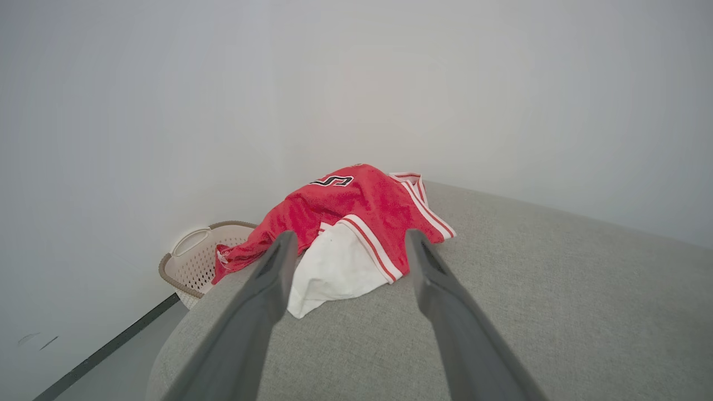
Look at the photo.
How far are the spot at [514, 253] and the spot at [126, 58] from each other? In cm, please.
68.5 centimeters

depth check: the spot at [126, 58] vs the spot at [514, 253], which is farther
the spot at [126, 58]

Where along the depth axis is the spot at [597, 327], counting from the camera? In cm, please.
23.8 centimeters

what depth is the spot at [467, 49] at
In cm, please.
55.1 centimeters

What's the depth of the spot at [347, 121] in this frame? In cm, please.
73.9 centimeters

Judging from the image, how far is the spot at [326, 81] from the spot at [347, 121]? In cm, please.
11.3 centimeters

Tell me how far into the scene the spot at [326, 81] sits, measured from the camera. In cm, please.
70.9 centimeters

